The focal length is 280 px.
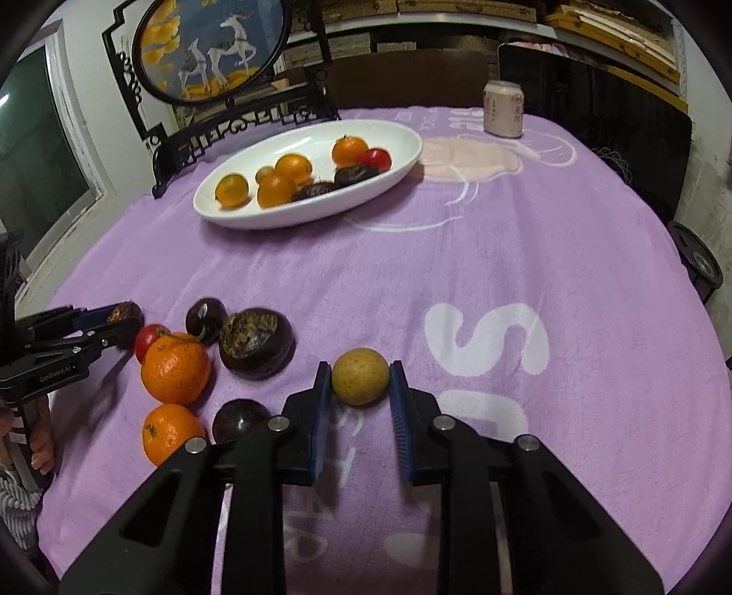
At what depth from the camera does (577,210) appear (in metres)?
0.195

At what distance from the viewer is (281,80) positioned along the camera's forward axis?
2.934 ft

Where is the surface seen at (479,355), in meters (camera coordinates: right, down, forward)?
(0.060, 0.029, 0.133)

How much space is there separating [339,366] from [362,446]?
38 mm

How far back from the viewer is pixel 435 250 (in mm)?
189

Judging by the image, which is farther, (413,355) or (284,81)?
(284,81)

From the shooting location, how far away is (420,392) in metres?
0.097

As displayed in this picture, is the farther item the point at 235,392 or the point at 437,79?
the point at 437,79

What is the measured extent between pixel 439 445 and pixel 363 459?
0.173 ft

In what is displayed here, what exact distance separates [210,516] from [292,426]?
0.122ft

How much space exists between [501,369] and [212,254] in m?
0.245

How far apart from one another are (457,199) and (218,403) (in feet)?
0.784

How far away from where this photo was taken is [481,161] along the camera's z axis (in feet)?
0.903

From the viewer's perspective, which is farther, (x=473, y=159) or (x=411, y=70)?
(x=411, y=70)

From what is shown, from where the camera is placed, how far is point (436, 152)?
30.7 centimetres

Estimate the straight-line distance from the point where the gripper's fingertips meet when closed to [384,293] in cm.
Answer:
5.9

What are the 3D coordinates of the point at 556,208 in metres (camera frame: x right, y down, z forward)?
(0.177, -0.083, 0.202)

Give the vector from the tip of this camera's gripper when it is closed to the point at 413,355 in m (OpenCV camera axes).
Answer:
(0.025, -0.008, 0.011)

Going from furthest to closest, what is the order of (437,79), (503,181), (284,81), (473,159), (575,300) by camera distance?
(284,81) > (437,79) > (473,159) > (503,181) > (575,300)

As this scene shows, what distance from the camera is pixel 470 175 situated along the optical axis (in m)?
0.255

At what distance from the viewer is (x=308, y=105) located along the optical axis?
441 mm

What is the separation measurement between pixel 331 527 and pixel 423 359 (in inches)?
3.65

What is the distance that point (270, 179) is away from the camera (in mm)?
222

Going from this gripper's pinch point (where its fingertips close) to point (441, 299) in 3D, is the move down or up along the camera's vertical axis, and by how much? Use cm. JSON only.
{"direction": "up", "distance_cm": 3.6}

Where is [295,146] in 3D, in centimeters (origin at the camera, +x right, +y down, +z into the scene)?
(-9.4, -21.9, 35.4)

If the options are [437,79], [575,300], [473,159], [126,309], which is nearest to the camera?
[575,300]

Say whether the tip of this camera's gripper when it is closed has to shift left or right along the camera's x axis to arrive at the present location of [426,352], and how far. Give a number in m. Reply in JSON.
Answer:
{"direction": "right", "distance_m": 0.032}
